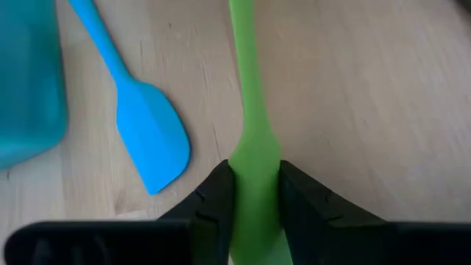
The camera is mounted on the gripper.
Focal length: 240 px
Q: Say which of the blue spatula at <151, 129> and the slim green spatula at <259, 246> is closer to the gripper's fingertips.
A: slim green spatula
